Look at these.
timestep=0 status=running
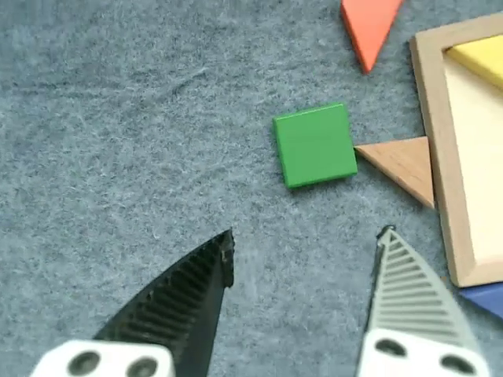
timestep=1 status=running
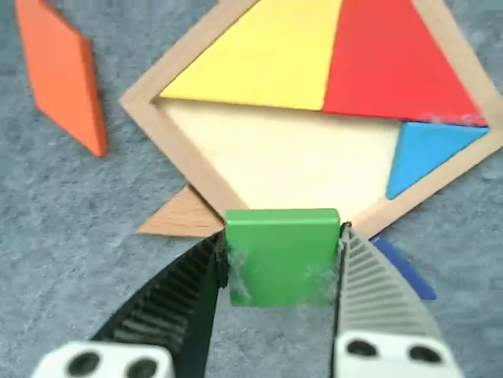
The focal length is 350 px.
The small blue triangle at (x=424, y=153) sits 151 mm from the camera.
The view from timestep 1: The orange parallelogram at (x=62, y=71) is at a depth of 148 mm.
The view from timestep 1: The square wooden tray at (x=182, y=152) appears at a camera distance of 157 mm.
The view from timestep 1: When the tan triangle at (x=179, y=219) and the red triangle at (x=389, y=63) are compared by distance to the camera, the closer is the red triangle.
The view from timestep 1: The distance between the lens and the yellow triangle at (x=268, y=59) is 142 mm.
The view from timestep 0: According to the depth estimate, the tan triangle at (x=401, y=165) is 169 mm from the camera.
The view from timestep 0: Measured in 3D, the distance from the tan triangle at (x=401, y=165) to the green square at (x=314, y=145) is 42 mm.
